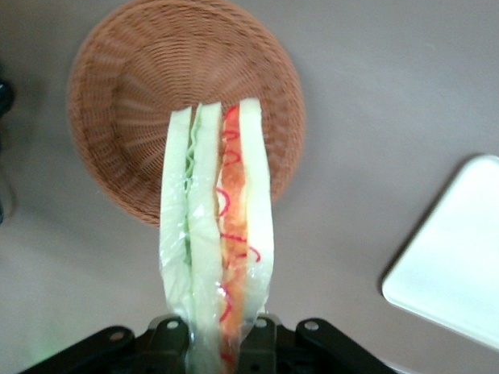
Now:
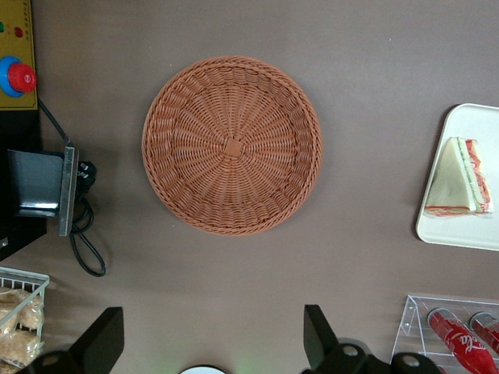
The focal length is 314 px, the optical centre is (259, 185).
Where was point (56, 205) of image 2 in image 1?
out of view
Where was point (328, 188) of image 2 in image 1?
[295, 205]
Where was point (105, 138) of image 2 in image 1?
[34, 57]
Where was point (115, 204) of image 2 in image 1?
[32, 145]
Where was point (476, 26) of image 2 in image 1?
out of view
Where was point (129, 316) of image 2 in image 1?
[24, 278]
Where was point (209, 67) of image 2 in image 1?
[182, 3]
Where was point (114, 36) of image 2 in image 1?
out of view
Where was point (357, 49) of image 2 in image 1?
[385, 44]
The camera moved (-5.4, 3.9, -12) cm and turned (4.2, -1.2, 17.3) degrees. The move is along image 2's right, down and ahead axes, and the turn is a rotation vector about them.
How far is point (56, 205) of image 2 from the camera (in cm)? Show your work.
Same point in image 1: out of view, so can't triangulate
Depth by eye: about 52.6 cm
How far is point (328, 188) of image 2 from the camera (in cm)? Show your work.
Same point in image 1: (295, 205)
Lens distortion: small
With the camera's turn undone = (295, 205) rotated by (-4.2, 1.2, -17.3) degrees = (310, 215)
Disparity in y = 215 - 188 = 27 px
Pixels from centre = 215 - 185 = 30 px
Depth = (focal length * move down - pixels from centre * move ahead) / disparity = (314 * 3.9 - 30 * (-12)) / 27 = (1224.6 - (-360)) / 27 = 1584.6 / 27 = 58.7 cm
